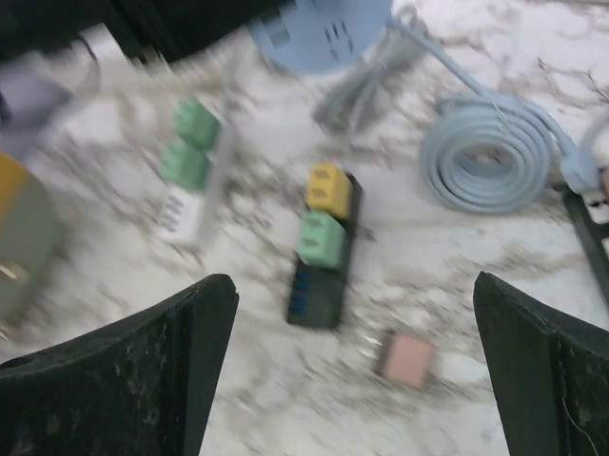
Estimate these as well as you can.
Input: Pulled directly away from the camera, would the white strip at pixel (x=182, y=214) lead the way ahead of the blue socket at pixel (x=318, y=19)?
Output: Yes.
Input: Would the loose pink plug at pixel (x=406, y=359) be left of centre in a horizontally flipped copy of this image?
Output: Yes.
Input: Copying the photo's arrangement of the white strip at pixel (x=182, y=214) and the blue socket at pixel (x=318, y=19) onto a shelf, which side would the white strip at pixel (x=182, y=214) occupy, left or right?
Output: Left.
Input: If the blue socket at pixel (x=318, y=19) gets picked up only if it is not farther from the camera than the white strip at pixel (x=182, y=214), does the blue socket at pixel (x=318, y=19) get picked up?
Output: Yes.
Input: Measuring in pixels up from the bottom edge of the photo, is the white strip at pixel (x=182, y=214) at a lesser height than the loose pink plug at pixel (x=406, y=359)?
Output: No.
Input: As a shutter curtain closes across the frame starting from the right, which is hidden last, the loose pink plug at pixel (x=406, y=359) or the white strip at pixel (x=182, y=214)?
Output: The white strip.
